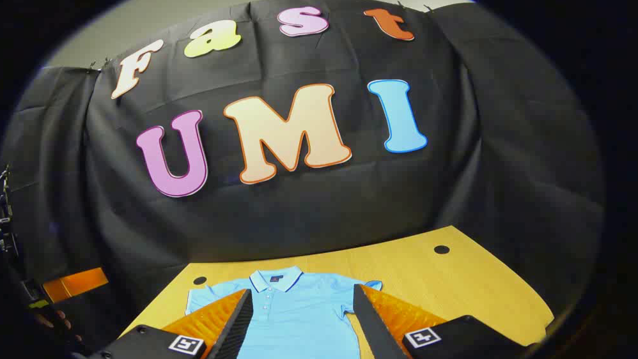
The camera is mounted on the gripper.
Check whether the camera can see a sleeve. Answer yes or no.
yes
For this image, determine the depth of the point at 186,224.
60.5 cm
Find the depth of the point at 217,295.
46.3 cm
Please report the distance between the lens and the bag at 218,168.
not in frame
